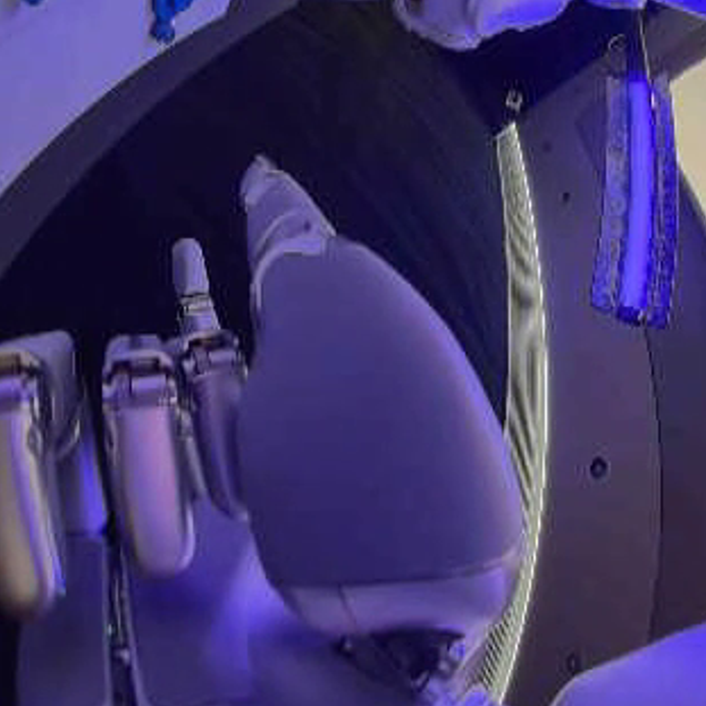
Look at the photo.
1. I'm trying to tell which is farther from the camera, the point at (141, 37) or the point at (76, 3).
the point at (141, 37)
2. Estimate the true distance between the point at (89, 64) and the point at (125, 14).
1.8 in
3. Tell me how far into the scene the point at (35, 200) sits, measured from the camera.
6.7 in
